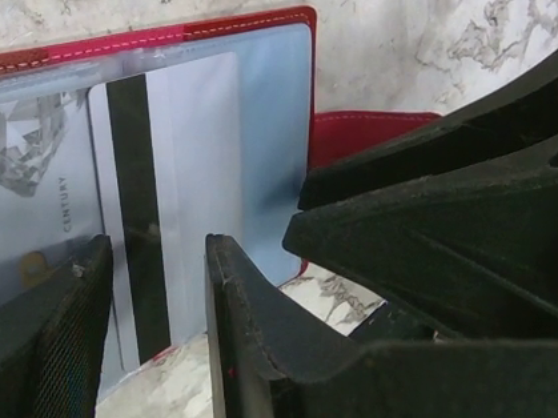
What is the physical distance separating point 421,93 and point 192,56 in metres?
0.157

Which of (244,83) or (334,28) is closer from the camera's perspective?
(244,83)

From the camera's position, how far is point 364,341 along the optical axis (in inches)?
11.98

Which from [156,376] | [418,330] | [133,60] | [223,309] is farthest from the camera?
[418,330]

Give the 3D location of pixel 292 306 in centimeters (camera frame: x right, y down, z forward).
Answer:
(0.2, 1.6, 9.9)

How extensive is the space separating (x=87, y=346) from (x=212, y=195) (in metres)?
0.080

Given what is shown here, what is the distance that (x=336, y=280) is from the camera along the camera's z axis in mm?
269

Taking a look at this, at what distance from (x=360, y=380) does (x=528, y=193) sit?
5.17 inches

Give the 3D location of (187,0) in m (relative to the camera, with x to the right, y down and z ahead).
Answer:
(-0.026, -0.060, 0.161)

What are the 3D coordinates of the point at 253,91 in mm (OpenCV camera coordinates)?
(-8, -36, 177)

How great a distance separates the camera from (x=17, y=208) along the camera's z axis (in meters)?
0.123

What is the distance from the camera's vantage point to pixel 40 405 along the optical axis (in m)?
0.069

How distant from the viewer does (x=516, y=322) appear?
0.563 ft

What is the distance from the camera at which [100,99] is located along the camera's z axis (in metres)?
0.134

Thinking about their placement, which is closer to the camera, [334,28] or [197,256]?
[197,256]

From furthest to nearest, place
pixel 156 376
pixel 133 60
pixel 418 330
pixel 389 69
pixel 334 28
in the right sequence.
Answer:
pixel 418 330, pixel 389 69, pixel 334 28, pixel 156 376, pixel 133 60

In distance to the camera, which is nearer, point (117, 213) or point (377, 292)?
point (117, 213)

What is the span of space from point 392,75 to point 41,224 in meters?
0.178

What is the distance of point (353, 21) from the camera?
227mm

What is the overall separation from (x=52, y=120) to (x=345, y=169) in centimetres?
10.5

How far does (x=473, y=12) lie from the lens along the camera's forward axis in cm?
30.5

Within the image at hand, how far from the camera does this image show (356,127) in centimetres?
22.4

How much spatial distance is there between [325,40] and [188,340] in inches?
4.66
